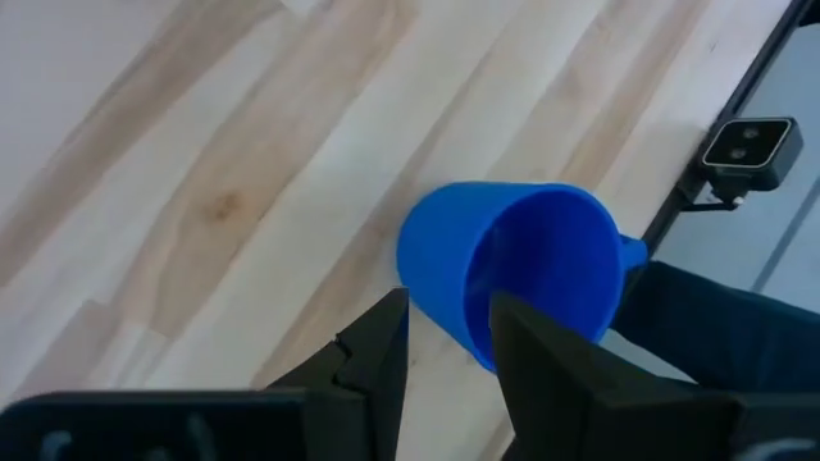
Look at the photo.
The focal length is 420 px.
The left/right gap between the gripper fingers and the blue mug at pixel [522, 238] measures 5.3 centimetres to the right.
The along-axis distance from the fingertips to the blue mug works out to 13.3 centimetres.
Compared with the fingertips, the handle sits off to the side by 10.5 centimetres to the right.
